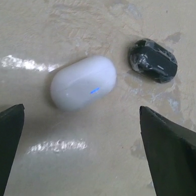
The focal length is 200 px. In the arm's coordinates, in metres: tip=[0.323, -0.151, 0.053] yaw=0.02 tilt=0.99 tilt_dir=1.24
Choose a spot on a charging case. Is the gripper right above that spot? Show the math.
Charging case: at (83, 81)
Where the gripper would land: (69, 107)
Error right in the image ≈ 0.011 m
Error up in the image ≈ 0.021 m
Image right, in the arm's axes = (cos(yaw), sin(yaw)) = (cos(0.02), sin(0.02)) = (1.000, 0.020)
Image up, in the arm's axes = (-sin(yaw), cos(yaw)) = (-0.020, 1.000)
Move = error right * image right + error up * image up = 0.011 * (1.000, 0.020) + 0.021 * (-0.020, 1.000) = (0.011, 0.021) m
Goal = tip + move = (0.323, -0.151) + (0.011, 0.021) = (0.334, -0.130) m
Length of the move = sqrt(0.011^2 + 0.021^2) = 0.024 m
Lined up (within 0.02 m)? 0.024 >= 0.02, so no
